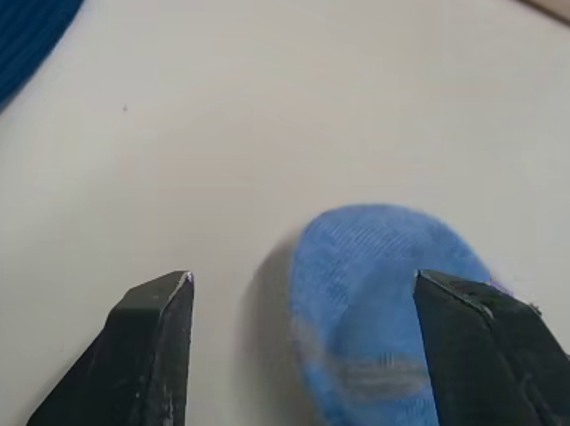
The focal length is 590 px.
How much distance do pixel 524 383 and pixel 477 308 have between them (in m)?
0.014

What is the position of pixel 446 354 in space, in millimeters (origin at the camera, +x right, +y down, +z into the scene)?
(23, 20, 85)

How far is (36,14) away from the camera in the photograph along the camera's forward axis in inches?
6.44

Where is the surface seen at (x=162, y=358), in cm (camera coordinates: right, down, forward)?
(-1.5, 1.8, 7.1)

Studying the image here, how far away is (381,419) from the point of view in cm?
10.1

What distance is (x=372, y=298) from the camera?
0.120 m

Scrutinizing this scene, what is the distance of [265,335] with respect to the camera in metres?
0.123

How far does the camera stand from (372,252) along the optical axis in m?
0.129

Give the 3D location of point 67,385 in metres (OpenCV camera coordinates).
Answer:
(-0.025, 0.020, 0.065)

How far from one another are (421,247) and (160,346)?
79 millimetres

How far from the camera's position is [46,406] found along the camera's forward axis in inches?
2.49

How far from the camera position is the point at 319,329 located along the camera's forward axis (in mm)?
118

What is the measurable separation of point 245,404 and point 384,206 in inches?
2.28

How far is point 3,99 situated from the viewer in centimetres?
13.9

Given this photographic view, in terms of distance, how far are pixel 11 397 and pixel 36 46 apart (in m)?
0.098

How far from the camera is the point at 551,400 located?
6.3cm

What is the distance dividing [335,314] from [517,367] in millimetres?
53

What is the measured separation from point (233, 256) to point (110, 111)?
0.177ft
